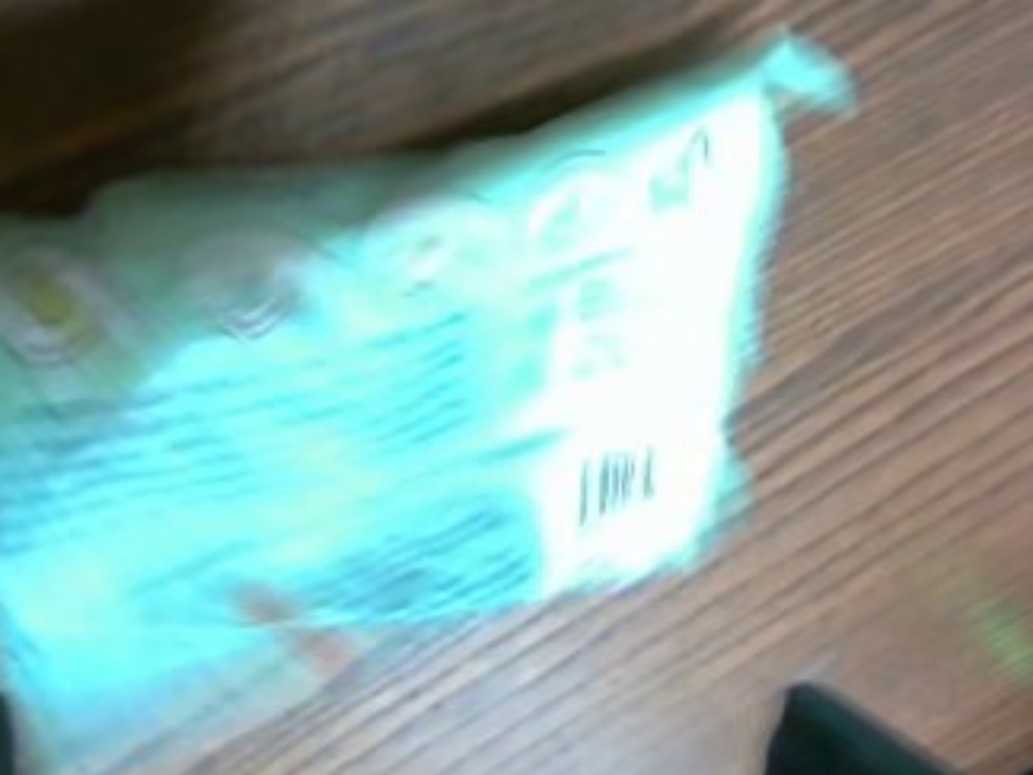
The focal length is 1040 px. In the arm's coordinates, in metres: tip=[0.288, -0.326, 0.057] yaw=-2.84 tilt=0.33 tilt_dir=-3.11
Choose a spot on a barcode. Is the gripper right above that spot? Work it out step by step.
Barcode: at (620, 470)
Going straight down, the gripper lands at: (289, 520)
Error right in the picture ≈ 0.044 m
Error up in the picture ≈ -0.003 m
Picture right, in the arm's axes = (cos(yaw), sin(yaw)) = (cos(-2.84), sin(-2.84)) = (-0.955, -0.297)
Picture up, in the arm's axes = (-sin(yaw), cos(yaw)) = (0.297, -0.955)
Move = error right × picture right + error up × picture up = 0.044 × (-0.955, -0.297) + (-0.003) × (0.297, -0.955) = (-0.043, -0.010) m
Goal = tip + move = (0.288, -0.326) + (-0.043, -0.010) = (0.245, -0.336) m
Length of the move = √((-0.043)² + (-0.010)²) = 0.044 m
Lined up (within 0.02 m)? 0.044 ≥ 0.02, so no
